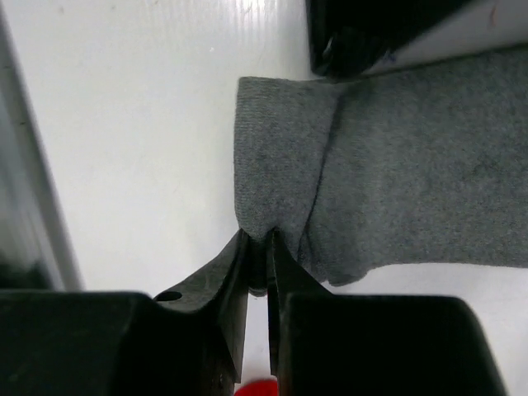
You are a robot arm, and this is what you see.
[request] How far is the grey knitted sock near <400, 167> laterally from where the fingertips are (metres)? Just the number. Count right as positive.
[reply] 0.060
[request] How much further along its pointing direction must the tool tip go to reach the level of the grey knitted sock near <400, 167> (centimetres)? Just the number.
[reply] 1.6
